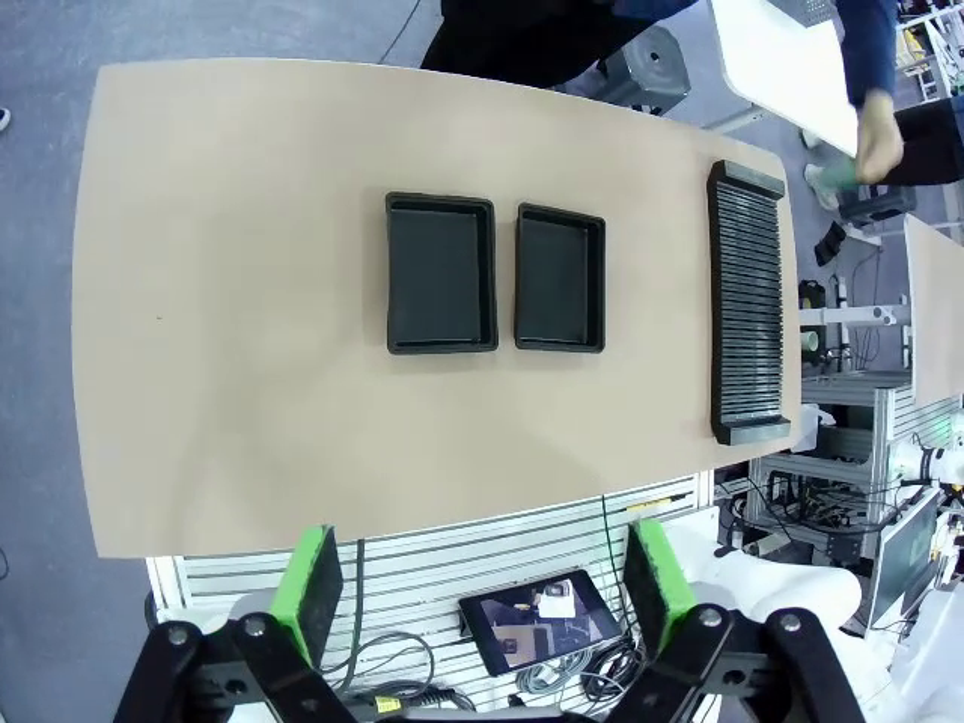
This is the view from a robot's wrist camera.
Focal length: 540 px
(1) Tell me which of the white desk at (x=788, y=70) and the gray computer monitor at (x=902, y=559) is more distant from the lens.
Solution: Seen from the camera, of the white desk at (x=788, y=70) and the gray computer monitor at (x=902, y=559) the further one is the gray computer monitor.
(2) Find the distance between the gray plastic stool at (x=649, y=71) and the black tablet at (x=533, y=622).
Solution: The distance from the gray plastic stool at (x=649, y=71) to the black tablet at (x=533, y=622) is 58.5 inches.
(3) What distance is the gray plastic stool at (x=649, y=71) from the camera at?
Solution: The gray plastic stool at (x=649, y=71) appears at a camera distance of 55.1 inches.
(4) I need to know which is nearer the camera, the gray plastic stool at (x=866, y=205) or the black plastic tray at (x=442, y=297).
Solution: In the depth comparison of the gray plastic stool at (x=866, y=205) and the black plastic tray at (x=442, y=297), the closer one is the black plastic tray.
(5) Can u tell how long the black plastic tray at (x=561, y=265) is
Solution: Measured along its longest side, the black plastic tray at (x=561, y=265) is about 7.4 inches.
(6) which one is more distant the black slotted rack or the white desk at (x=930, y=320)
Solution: In terms of distance to the camera, between the black slotted rack and the white desk at (x=930, y=320) the larger belongs to the white desk.
